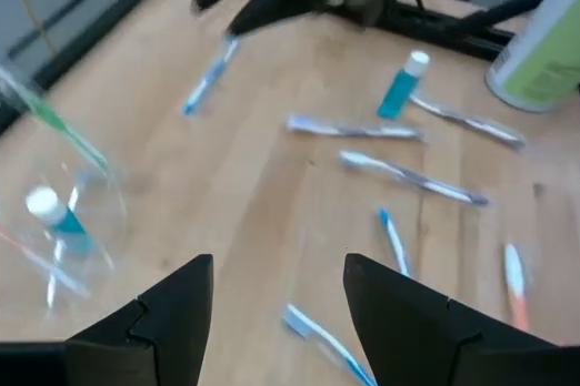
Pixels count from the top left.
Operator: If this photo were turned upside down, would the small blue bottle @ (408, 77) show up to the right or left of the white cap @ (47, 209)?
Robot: left
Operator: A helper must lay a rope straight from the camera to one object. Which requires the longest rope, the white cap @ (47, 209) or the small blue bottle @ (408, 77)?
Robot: the small blue bottle
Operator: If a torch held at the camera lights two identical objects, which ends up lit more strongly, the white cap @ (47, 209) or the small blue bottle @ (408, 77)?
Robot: the white cap
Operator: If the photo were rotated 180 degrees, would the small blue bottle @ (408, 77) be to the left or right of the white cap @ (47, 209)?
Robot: left
